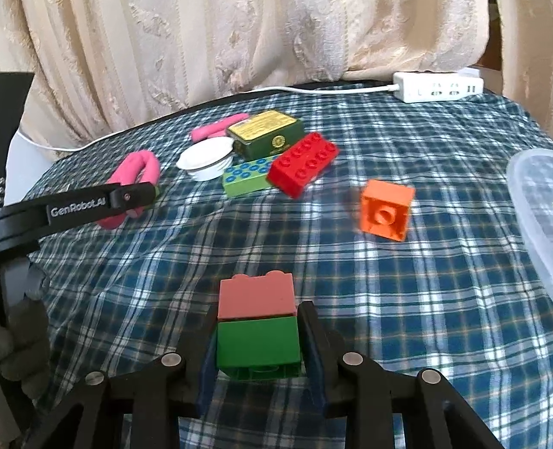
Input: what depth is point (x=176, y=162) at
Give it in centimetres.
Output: 31.8 centimetres.
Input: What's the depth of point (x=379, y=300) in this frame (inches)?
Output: 5.3 inches.
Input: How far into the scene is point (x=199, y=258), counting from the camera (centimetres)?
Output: 18.5 centimetres.
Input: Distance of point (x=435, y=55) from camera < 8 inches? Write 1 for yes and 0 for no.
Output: 0
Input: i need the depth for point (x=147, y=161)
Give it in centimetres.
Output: 21.0 centimetres.
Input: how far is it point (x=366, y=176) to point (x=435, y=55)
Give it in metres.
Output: 0.260 metres.
